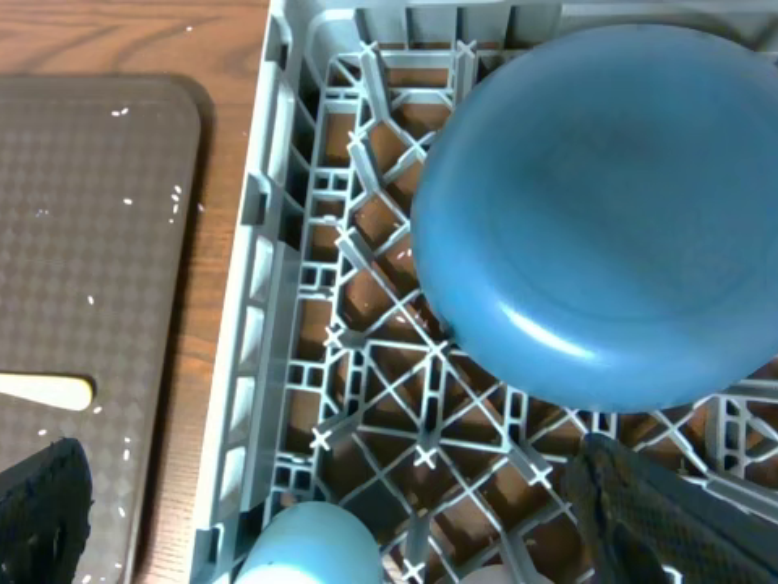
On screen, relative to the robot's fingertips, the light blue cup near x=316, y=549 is lower.
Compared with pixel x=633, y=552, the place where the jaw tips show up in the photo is higher.
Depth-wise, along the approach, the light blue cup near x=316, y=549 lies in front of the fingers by 103 millimetres.
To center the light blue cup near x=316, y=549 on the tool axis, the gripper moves 2 millimetres to the left and 143 millimetres down.
